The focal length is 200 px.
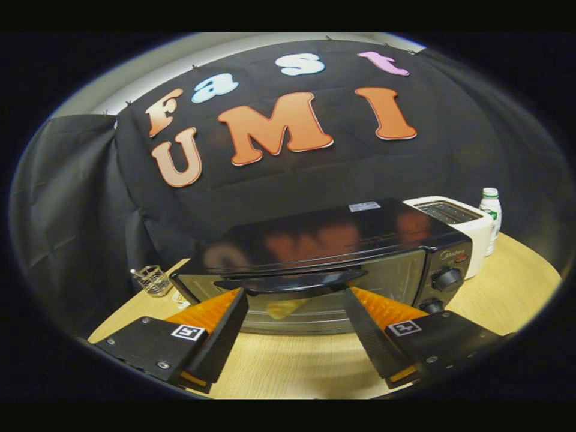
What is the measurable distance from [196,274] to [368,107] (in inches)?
29.92

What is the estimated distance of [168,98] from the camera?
65.8 cm

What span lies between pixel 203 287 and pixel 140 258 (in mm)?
933

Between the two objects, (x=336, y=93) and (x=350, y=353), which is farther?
(x=336, y=93)

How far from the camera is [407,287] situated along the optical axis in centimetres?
15.9

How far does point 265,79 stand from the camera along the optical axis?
589 mm

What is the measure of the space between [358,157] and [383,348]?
0.688 metres

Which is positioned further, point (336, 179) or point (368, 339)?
point (336, 179)

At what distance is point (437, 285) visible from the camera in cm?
14.1

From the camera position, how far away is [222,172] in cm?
74.1

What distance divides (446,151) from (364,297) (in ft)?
2.694

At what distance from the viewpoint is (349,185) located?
0.680m

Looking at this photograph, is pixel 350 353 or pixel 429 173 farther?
pixel 429 173

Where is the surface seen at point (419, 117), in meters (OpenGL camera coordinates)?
(0.501, 0.449, -0.539)

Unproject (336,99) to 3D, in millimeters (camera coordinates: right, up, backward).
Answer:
(170, 489, -579)

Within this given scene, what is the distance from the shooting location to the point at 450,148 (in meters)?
0.549

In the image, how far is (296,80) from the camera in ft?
1.883
